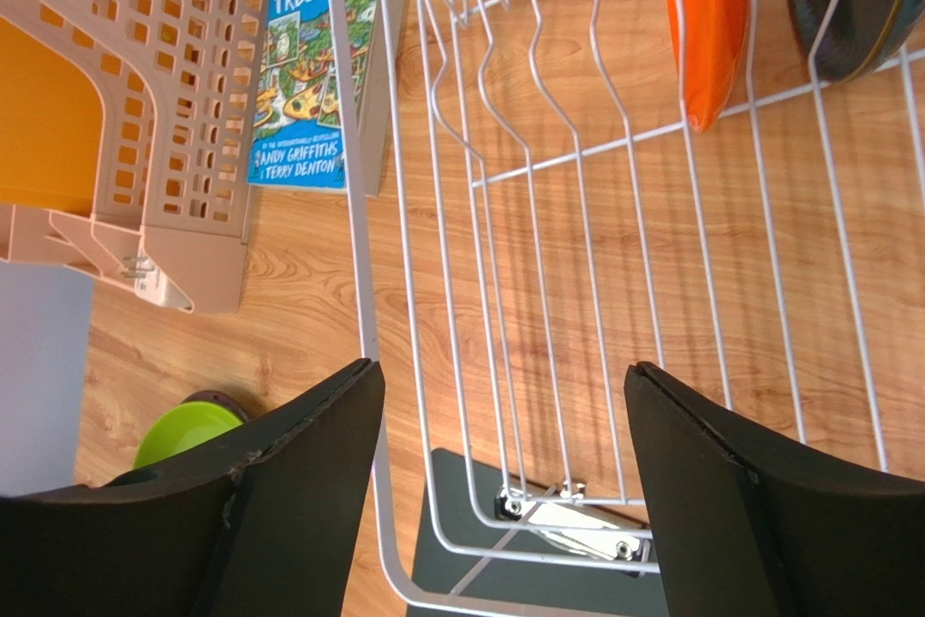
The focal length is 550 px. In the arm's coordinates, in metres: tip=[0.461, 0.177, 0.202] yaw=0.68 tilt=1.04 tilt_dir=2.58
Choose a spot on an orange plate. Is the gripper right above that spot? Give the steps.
Orange plate: pixel (707, 51)
Spot straight below the gripper: (662, 357)
Gap right in the picture: about 0.043 m
Gap up in the picture: about 0.120 m
Picture right, in the arm's axes = (cos(yaw), sin(yaw)) = (cos(0.68), sin(0.68)) = (0.778, 0.629)
Picture up, in the arm's axes = (-sin(yaw), cos(yaw)) = (-0.629, 0.778)
Move = gap right * picture right + gap up * picture up = 0.043 * (0.778, 0.629) + 0.120 * (-0.629, 0.778) = (-0.042, 0.120) m
Target = tip + move = (0.461, 0.177) + (-0.042, 0.120) = (0.419, 0.297) m
Distance to move = sqrt((-0.042)^2 + 0.120^2) = 0.127 m
Lined up (within 0.02 m)? 0.127 >= 0.02, so no
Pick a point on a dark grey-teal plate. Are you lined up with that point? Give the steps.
Dark grey-teal plate: pixel (856, 28)
Spot straight below the gripper: (662, 357)
Gap right in the picture: about 0.094 m
Gap up in the picture: about 0.124 m
Picture right, in the arm's axes = (cos(yaw), sin(yaw)) = (cos(0.68), sin(0.68)) = (0.778, 0.629)
Picture up, in the arm's axes = (-sin(yaw), cos(yaw)) = (-0.629, 0.778)
Move = gap right * picture right + gap up * picture up = 0.094 * (0.778, 0.629) + 0.124 * (-0.629, 0.778) = (-0.005, 0.156) m
Target = tip + move = (0.461, 0.177) + (-0.005, 0.156) = (0.456, 0.333) m
Distance to move = sqrt((-0.005)^2 + 0.156^2) = 0.156 m
Lined up (within 0.02 m)? 0.156 >= 0.02, so no
